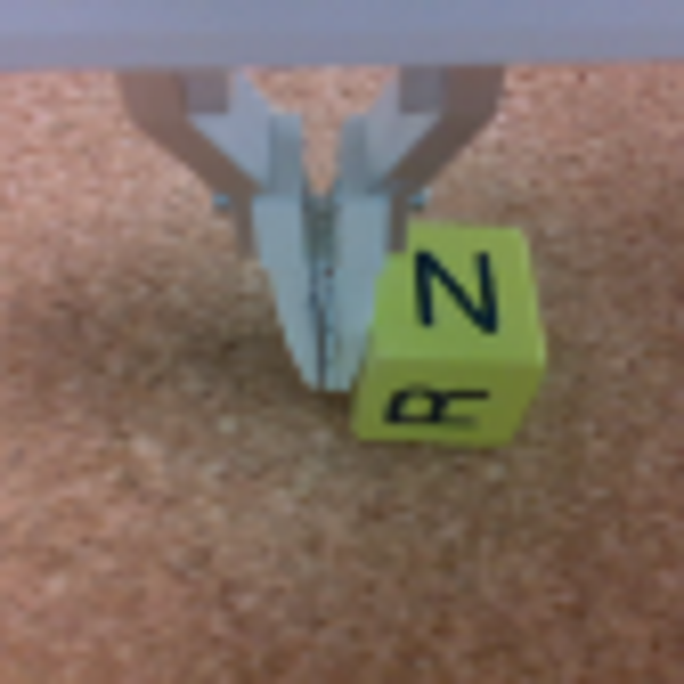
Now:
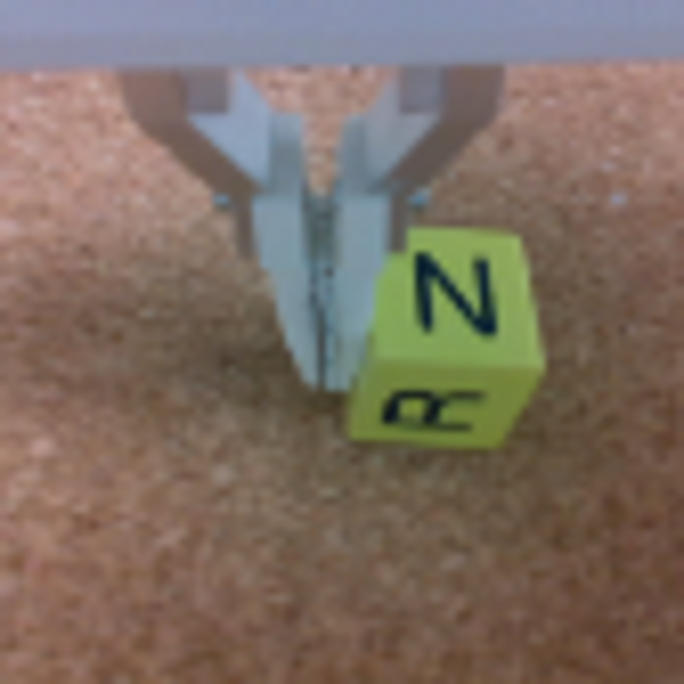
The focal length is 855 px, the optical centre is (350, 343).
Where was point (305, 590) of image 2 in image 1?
[592, 589]
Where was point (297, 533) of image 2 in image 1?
[577, 532]
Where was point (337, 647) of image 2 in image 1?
[631, 647]
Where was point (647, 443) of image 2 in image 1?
out of view
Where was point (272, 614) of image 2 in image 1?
[563, 611]
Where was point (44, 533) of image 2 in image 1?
[339, 518]
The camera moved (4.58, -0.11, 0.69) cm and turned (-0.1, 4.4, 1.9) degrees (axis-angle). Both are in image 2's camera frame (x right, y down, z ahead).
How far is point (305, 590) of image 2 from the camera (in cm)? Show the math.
In image 1: (592, 589)
Lens distortion: small
With the camera's turn undone = (592, 589) rotated by (0.1, -4.4, -1.9) degrees = (530, 576)
Shift in x = 530 − 305 = 225 px
Pixels from centre = 530 − 350 = 180 px
Depth = (focal length × move right − pixels from centre × move ahead) ÷ shift = (855 × 4.58 − 180 × 0.69) ÷ 225 = (3915.9 − 124.2) ÷ 225 = 3791.7 ÷ 225 = 16.9 cm
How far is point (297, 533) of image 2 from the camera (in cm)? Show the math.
In image 1: (577, 532)
Lens distortion: small
With the camera's turn undone = (577, 532) rotated by (0.1, -4.4, -1.9) degrees = (514, 521)
Shift in x = 514 − 297 = 217 px
Pixels from centre = 514 − 350 = 164 px
Depth = (focal length × move right − pixels from centre × move ahead) ÷ shift = (855 × 4.58 − 164 × 0.69) ÷ 217 = (3915.9 − 113.16) ÷ 217 = 3802.74 ÷ 217 = 17.5 cm
